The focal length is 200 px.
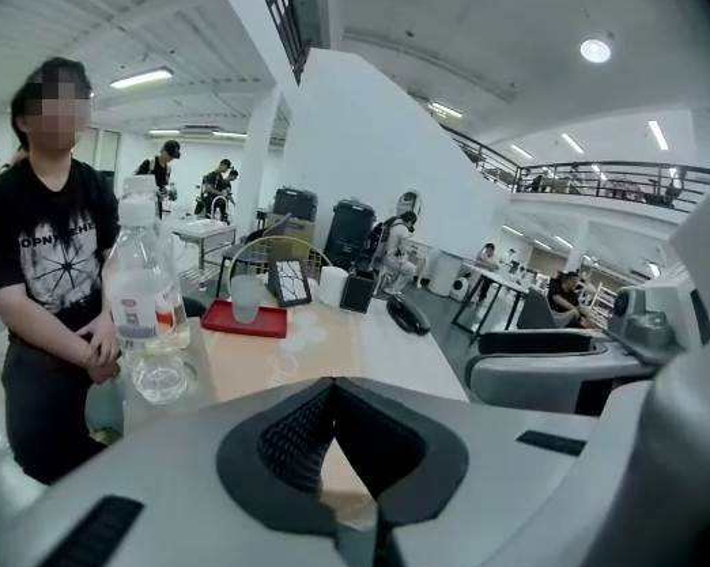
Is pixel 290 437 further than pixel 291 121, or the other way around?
pixel 291 121

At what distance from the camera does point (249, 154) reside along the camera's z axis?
199.5 cm

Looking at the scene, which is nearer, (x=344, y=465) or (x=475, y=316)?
(x=344, y=465)

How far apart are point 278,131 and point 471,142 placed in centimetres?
448.5

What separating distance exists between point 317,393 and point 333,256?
2.685 metres

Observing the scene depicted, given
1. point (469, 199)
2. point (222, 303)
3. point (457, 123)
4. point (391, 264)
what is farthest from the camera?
point (457, 123)

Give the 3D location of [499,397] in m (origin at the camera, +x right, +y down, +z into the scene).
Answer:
(0.076, 0.059, 0.090)

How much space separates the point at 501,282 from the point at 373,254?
54.14 inches

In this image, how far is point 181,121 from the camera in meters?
2.687

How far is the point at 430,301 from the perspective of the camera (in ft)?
9.724

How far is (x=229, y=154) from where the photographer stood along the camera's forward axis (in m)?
3.533

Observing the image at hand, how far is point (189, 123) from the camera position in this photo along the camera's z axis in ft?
9.067

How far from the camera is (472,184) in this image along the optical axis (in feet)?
10.486

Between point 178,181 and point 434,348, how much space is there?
5792 mm

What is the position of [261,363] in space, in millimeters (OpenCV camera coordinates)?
(-172, 153, 348)

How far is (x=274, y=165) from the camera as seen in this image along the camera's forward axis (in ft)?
11.910

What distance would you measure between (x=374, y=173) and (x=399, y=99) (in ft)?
4.355

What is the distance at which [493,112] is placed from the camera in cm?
361.5

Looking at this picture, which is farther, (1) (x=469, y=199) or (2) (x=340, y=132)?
(1) (x=469, y=199)

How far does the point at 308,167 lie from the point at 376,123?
127.7 cm

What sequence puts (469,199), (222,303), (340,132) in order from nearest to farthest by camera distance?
1. (222,303)
2. (340,132)
3. (469,199)

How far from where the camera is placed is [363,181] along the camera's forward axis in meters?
2.947

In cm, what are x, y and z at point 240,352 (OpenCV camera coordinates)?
(-22.2, 13.9, 35.4)
